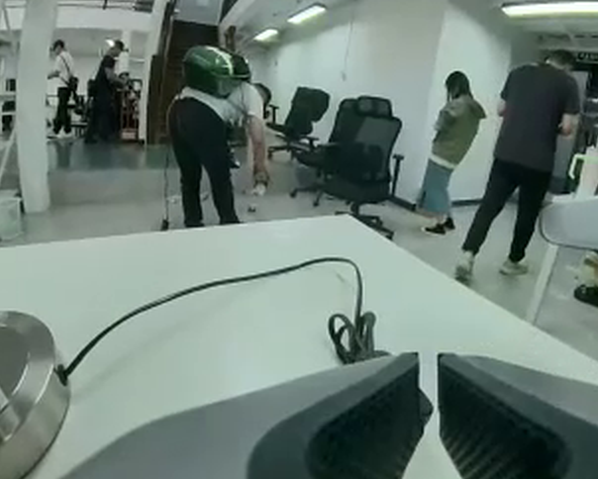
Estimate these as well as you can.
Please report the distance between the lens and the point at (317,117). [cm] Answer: 408.0 cm
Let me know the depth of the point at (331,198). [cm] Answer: 323.1 cm
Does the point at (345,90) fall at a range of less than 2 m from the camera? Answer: No
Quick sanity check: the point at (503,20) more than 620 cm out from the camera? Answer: No
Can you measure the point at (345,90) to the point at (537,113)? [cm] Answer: 307.0 cm
